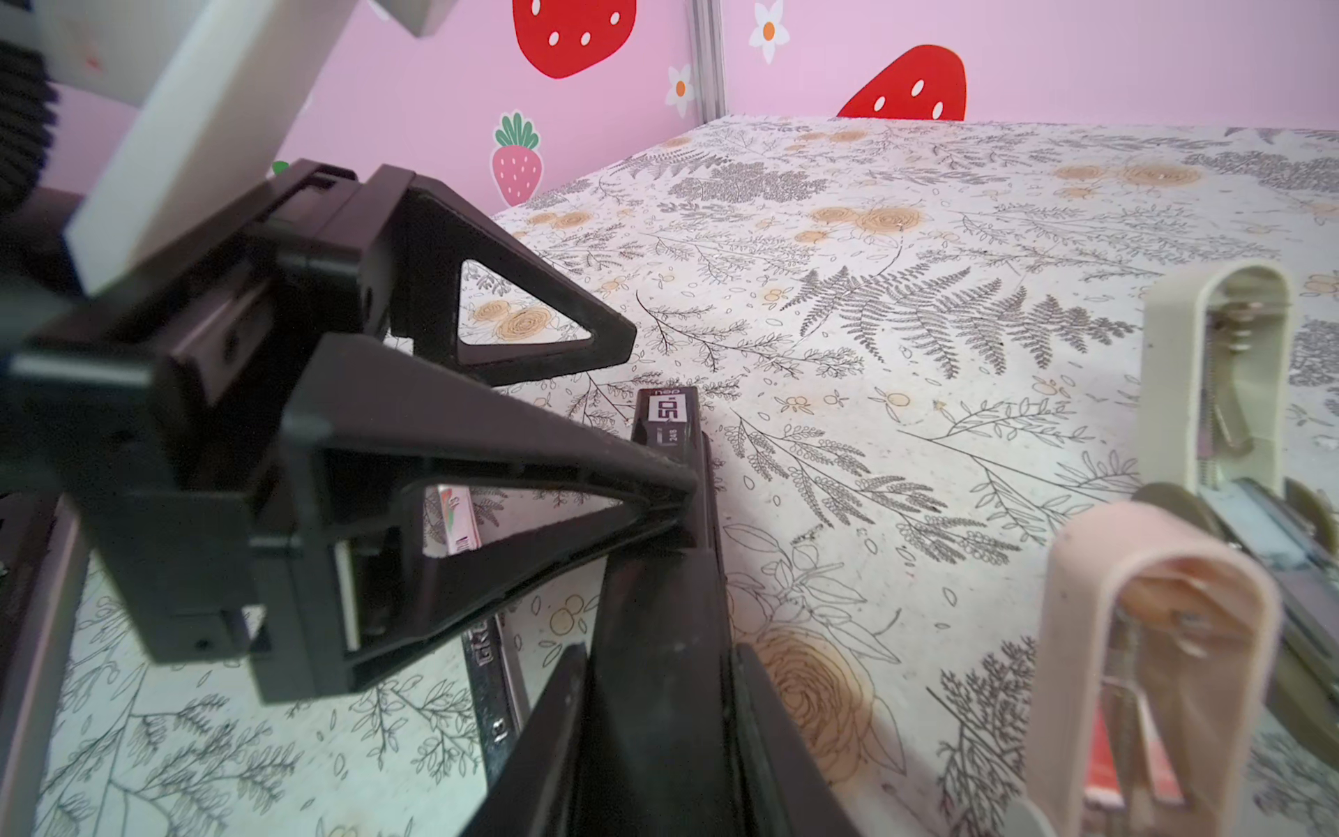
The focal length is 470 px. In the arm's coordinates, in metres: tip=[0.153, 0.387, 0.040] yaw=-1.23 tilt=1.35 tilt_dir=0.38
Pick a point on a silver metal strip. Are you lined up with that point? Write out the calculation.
Silver metal strip: at (492, 666)
Going straight down, the gripper lands at: (656, 674)
Offset right in the image ~ -0.058 m
Offset up in the image ~ 0.023 m
Image right, in the arm's axes = (cos(yaw), sin(yaw)) = (cos(-1.23), sin(-1.23)) = (0.334, -0.942)
Image up, in the arm's axes = (-sin(yaw), cos(yaw)) = (0.942, 0.334)
Move = offset right * image right + offset up * image up = -0.058 * (0.334, -0.942) + 0.023 * (0.942, 0.334) = (0.002, 0.062) m
Goal = tip + move = (0.153, 0.387) + (0.002, 0.062) = (0.155, 0.449) m
Length of the move = sqrt(0.002**2 + 0.062**2) = 0.062 m
Lined up (within 0.02 m)? 0.062 >= 0.02, so no
